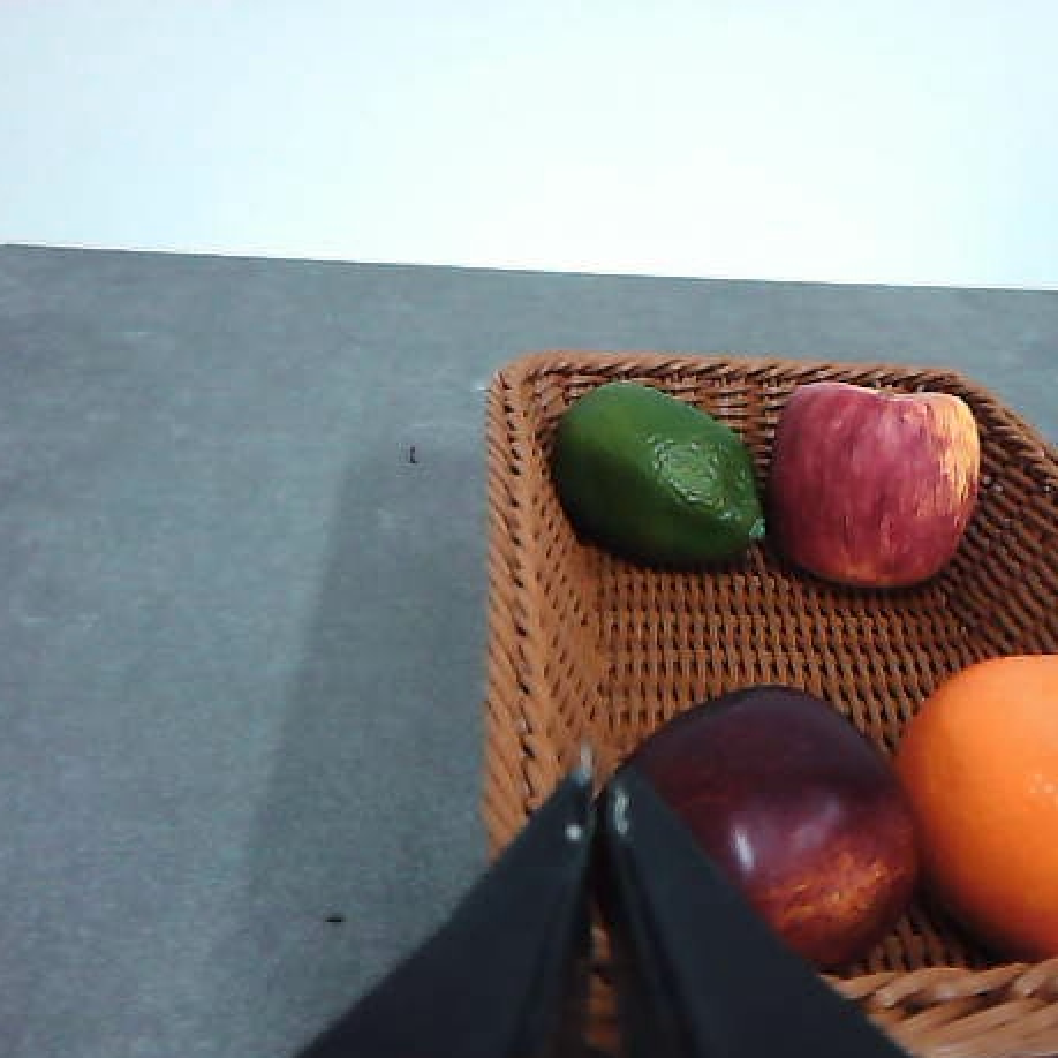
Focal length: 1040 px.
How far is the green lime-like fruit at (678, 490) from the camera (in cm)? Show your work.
Physical size: about 8.1 cm
Edge pixels: (556, 434), (763, 530)
Size in the image = sqrt((763 - 556)^2 + (530 - 434)^2) = 228 px
Distance from the camera = focal length * physical size / size in the image = 1040 * 8.1 / 228 = 36.9 cm
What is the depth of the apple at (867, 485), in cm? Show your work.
Physical size: about 6.8 cm
Edge pixels: (770, 476), (976, 497)
Size in the image = sqrt((976 - 770)^2 + (497 - 476)^2) = 207 px
Distance from the camera = focal length * physical size / size in the image = 1040 * 6.8 / 207 = 34.2 cm
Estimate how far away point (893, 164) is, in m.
0.705
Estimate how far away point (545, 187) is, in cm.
68.9
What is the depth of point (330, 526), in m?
0.414
